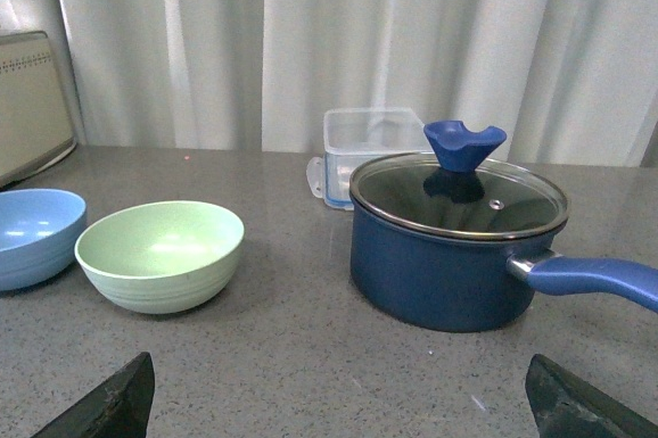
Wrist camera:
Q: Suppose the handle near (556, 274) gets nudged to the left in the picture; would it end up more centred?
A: yes
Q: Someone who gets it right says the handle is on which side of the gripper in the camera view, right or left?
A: right
